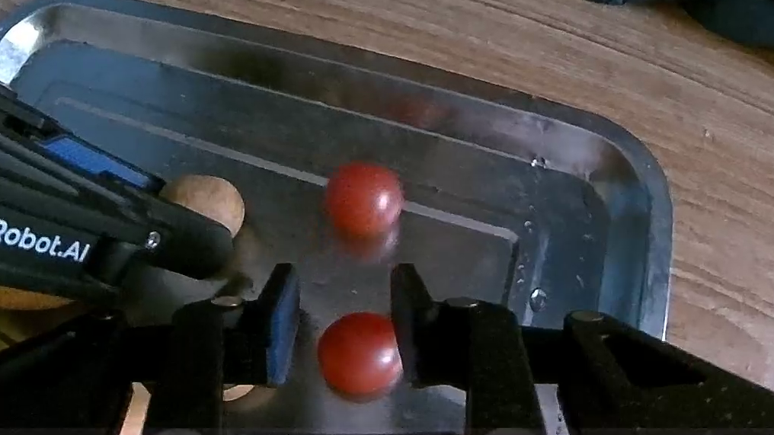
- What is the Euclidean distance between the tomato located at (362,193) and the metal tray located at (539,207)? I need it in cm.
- about 7cm
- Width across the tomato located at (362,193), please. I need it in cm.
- about 3cm
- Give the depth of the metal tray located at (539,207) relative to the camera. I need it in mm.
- about 199mm
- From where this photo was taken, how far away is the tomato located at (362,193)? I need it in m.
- about 0.19m
